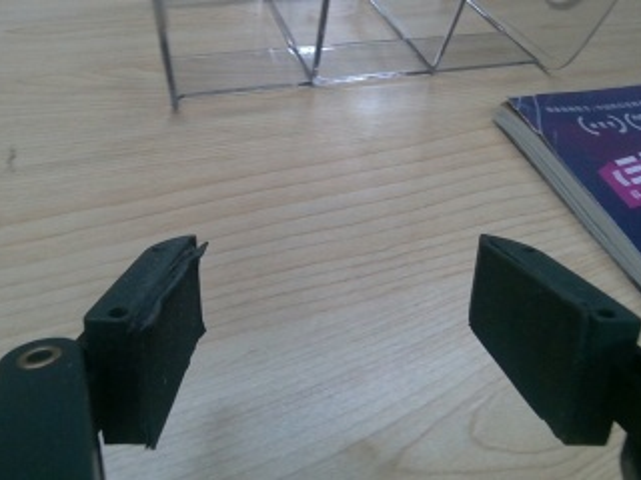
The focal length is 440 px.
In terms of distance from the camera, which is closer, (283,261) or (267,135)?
(283,261)

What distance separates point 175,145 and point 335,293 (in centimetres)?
10.9

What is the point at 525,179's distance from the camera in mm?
227

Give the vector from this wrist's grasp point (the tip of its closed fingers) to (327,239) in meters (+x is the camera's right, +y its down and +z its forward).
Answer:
(0.001, -0.008, 0.074)

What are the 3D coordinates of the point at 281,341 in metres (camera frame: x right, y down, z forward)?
(-0.014, 0.037, 0.158)

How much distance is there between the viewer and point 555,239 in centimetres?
20.5

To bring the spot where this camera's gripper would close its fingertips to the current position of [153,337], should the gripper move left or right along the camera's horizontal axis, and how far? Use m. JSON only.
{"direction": "left", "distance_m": 0.029}

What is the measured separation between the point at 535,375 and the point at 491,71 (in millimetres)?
254

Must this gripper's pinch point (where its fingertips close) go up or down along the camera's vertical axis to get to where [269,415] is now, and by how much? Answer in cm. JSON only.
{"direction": "down", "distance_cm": 5.0}

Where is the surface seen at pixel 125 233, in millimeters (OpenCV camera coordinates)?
(-81, -3, 175)

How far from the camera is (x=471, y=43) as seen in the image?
30.6 cm

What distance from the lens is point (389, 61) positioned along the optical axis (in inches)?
10.99

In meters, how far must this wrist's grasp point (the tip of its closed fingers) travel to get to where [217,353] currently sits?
0.063

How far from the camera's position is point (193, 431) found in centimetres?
13.5

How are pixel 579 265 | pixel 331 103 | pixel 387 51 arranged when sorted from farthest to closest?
pixel 387 51 → pixel 331 103 → pixel 579 265

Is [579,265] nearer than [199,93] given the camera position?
Yes

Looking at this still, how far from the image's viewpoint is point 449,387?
0.511 feet

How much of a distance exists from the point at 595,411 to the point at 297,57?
0.249m

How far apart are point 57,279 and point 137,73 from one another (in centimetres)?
13.6

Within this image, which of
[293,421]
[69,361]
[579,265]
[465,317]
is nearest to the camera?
[69,361]

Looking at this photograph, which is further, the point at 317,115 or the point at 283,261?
the point at 317,115

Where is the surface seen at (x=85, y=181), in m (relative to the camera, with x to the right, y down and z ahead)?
(-0.106, -0.027, 0.188)

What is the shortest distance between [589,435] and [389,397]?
3.23 inches

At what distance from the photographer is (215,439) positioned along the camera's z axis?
134 mm

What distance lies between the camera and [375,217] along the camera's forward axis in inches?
7.82

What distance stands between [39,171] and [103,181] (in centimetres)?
3.0

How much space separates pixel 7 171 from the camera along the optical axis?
185mm
